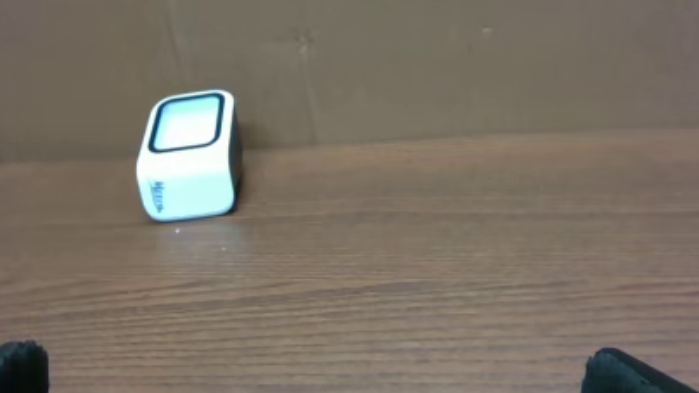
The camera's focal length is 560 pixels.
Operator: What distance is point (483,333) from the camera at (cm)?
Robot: 35.7 cm
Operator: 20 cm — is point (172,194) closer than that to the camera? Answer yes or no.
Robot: no
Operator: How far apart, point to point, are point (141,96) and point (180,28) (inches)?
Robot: 4.2 in
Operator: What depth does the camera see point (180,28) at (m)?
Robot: 0.610 m
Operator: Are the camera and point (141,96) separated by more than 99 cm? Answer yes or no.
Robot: no
